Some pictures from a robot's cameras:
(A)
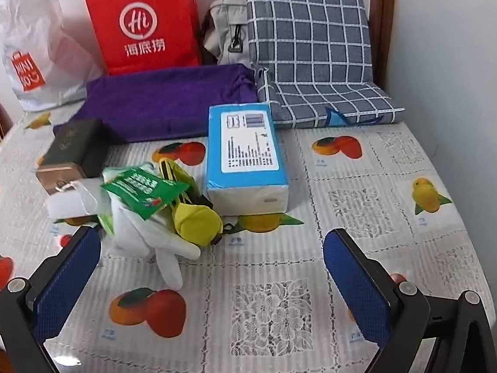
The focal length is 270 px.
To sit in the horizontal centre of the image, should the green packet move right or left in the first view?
Right
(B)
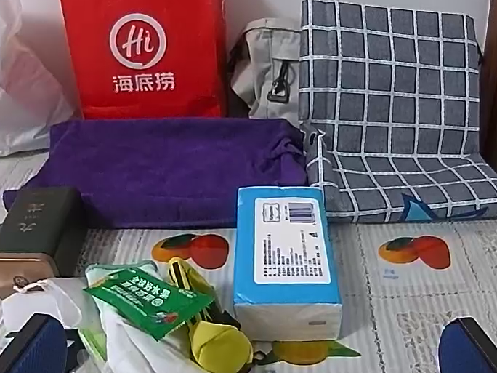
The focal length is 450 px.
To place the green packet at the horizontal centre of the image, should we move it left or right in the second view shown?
Right
